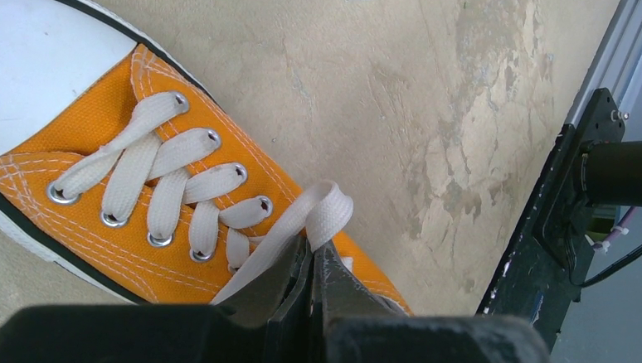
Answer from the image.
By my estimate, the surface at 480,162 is 29.1 centimetres from the camera.
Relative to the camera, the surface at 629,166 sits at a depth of 30.8 centimetres.
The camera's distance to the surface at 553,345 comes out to 34.1 centimetres.
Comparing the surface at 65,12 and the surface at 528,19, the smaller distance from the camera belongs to the surface at 65,12.
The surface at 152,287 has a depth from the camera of 13.7 centimetres.
